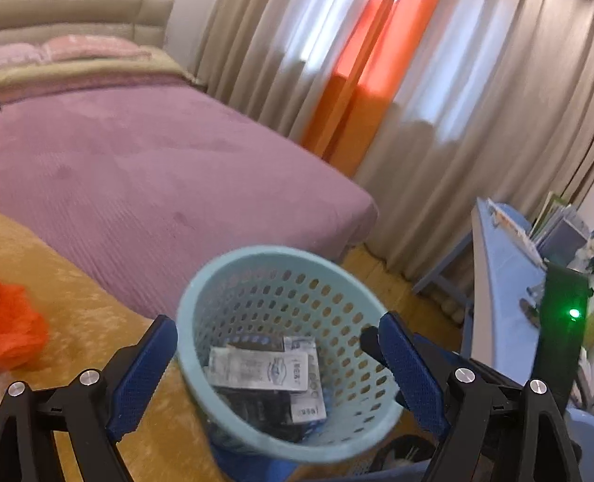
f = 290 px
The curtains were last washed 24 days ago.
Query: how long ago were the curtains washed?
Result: 24 days ago
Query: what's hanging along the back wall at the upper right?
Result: curtains
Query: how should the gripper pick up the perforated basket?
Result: pinch the rim, keep it upright
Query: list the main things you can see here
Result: bed, pillows, curtains, basket, desk, gripper
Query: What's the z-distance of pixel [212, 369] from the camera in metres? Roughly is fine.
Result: 0.31 metres
